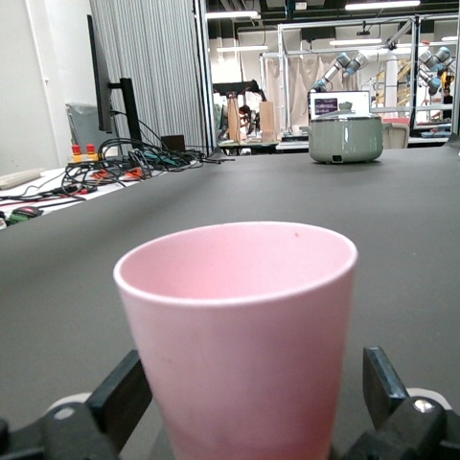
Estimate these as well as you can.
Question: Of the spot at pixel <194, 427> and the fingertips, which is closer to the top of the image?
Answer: the fingertips

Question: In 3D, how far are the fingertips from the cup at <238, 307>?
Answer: 3.6 inches

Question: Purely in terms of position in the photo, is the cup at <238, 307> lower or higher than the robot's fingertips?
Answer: higher

